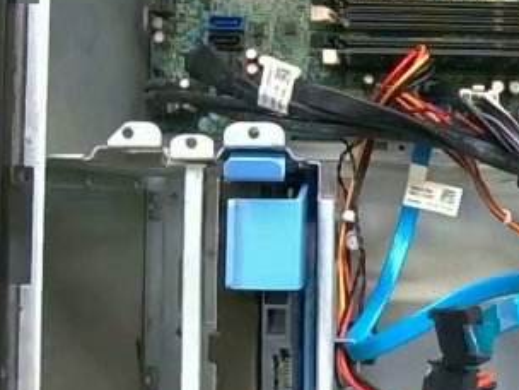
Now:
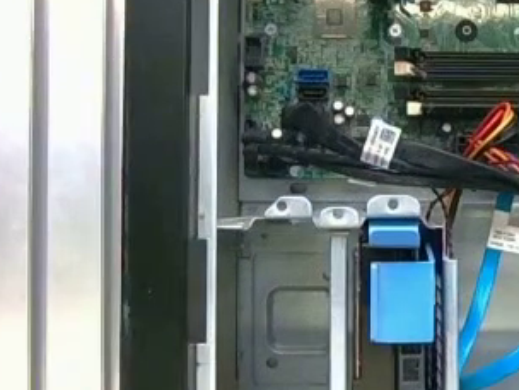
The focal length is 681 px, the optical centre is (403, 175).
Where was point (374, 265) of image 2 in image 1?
[232, 202]
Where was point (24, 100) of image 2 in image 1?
out of view
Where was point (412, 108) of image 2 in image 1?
[328, 56]
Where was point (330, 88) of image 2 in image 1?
[245, 36]
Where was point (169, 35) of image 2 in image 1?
out of view
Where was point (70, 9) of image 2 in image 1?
out of view
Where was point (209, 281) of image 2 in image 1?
[36, 214]
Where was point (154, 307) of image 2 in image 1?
out of view
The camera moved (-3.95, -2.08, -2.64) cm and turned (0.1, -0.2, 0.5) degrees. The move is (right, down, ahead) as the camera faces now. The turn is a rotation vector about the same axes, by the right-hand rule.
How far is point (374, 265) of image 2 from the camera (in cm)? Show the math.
Match in image 1: (232, 202)
Lens distortion: small
With the camera's turn undone = (232, 202) rotated by (-0.1, 0.2, -0.5) degrees = (235, 205)
Parallax in x = 235 − 374 = -139 px
Pixels from centre = 235 − 403 = -168 px
Depth = (focal length × move right − pixels from centre × move ahead) / parallax = (681 × (-3.95) − (-168) × (-2.64)) / (-139) = (-2689.95 − 443.52) / (-139) = -3133.47 / (-139) = 22.5 cm
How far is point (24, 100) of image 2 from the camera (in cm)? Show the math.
Match in image 1: out of view, so can't triangulate
Depth by eye ≈ 38.0 cm
